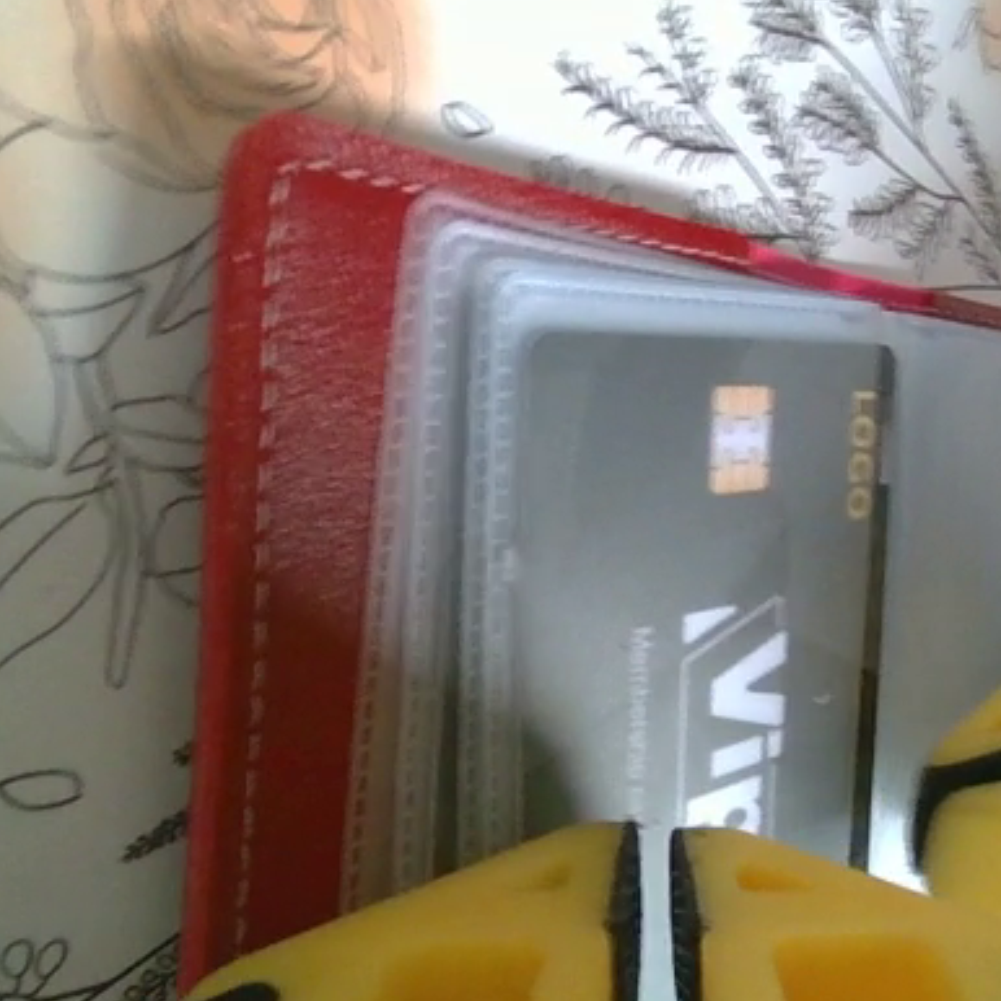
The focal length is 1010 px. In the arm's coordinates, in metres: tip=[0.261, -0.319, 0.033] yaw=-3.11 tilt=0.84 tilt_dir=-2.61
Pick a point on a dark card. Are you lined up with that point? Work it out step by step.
Dark card: at (698, 579)
Where the gripper would land if it went straight down: (540, 816)
Gap right in the picture ≈ 0.012 m
Gap up in the picture ≈ 0.026 m
Picture right, in the arm's axes = (cos(yaw), sin(yaw)) = (cos(-3.11), sin(-3.11)) = (-1.000, -0.032)
Picture up, in the arm's axes = (-sin(yaw), cos(yaw)) = (0.032, -1.000)
Move = gap right · picture right + gap up · picture up = 0.012 · (-1.000, -0.032) + 0.026 · (0.032, -1.000) = (-0.011, -0.026) m
Target = tip + move = (0.261, -0.319) + (-0.011, -0.026) = (0.250, -0.345) m
Length of the move = √((-0.011)² + (-0.026)²) = 0.028 m
Lined up (within 0.02 m)? 0.028 ≥ 0.02, so no
